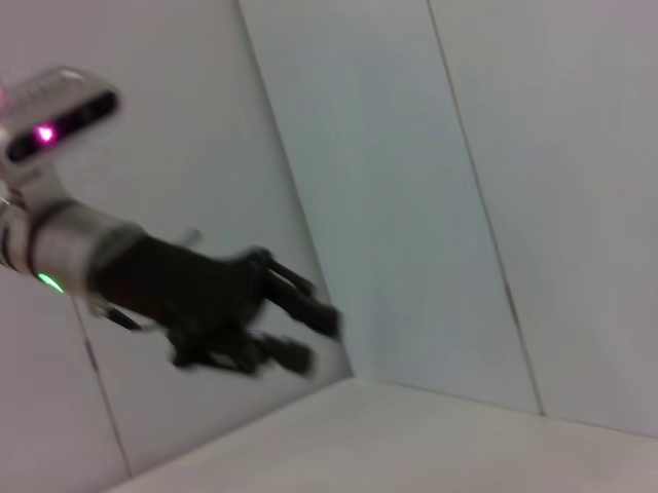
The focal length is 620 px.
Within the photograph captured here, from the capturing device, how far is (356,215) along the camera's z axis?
33.84 inches

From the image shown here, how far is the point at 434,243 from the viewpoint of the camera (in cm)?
73.5

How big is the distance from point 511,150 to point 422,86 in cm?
13.4

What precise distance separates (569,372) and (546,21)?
0.34 m

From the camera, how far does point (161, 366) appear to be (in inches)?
36.03

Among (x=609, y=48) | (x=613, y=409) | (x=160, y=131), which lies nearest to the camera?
(x=609, y=48)

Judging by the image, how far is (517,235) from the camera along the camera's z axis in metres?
0.62

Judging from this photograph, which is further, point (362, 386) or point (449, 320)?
point (362, 386)

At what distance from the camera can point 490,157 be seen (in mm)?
618

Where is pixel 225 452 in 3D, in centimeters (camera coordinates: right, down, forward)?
(-15.1, 28.0, 85.5)

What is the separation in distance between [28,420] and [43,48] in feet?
1.65

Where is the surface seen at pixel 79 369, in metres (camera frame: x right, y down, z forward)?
(-0.349, 0.165, 0.855)

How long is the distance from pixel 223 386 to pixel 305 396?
136mm

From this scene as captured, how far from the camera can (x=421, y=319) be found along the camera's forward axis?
2.657 feet

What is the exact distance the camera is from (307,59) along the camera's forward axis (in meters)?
0.84

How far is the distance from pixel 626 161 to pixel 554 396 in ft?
0.89

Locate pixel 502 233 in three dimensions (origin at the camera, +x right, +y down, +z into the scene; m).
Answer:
(0.170, -0.015, 0.638)

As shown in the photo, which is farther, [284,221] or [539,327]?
[284,221]

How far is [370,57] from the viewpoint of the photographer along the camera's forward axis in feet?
2.38

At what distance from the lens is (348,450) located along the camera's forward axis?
0.74 metres

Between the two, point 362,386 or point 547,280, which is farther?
point 362,386

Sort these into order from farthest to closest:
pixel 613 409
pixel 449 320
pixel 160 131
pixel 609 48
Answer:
pixel 160 131 → pixel 449 320 → pixel 613 409 → pixel 609 48

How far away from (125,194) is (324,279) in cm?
33.2
